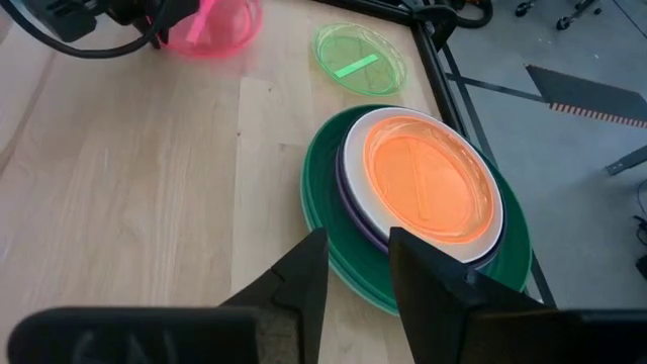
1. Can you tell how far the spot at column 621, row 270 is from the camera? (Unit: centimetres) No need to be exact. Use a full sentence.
The range from the camera to the spot at column 621, row 270 is 178 cm.
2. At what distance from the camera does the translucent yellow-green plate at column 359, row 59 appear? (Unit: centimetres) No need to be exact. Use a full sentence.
The distance between the camera and the translucent yellow-green plate at column 359, row 59 comes out to 52 cm.
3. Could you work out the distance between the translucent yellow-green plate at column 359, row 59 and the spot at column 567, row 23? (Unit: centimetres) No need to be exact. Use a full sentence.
The vector from the translucent yellow-green plate at column 359, row 59 to the spot at column 567, row 23 has a length of 406 cm.
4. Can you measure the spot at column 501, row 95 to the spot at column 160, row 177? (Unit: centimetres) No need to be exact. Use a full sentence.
From the spot at column 501, row 95 to the spot at column 160, row 177 it is 258 cm.
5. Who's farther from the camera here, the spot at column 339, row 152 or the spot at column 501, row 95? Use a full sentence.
Seen from the camera, of the spot at column 339, row 152 and the spot at column 501, row 95 the further one is the spot at column 501, row 95.
